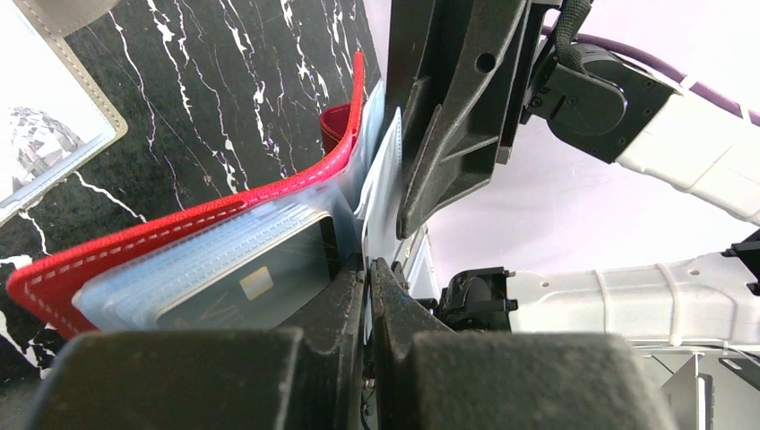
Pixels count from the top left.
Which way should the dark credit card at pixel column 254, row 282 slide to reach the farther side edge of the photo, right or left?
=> Right
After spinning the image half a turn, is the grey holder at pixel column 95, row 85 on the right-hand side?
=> Yes
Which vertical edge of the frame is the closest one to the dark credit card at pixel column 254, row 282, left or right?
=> Left
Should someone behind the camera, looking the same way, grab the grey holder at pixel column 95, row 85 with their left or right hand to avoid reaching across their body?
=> Left
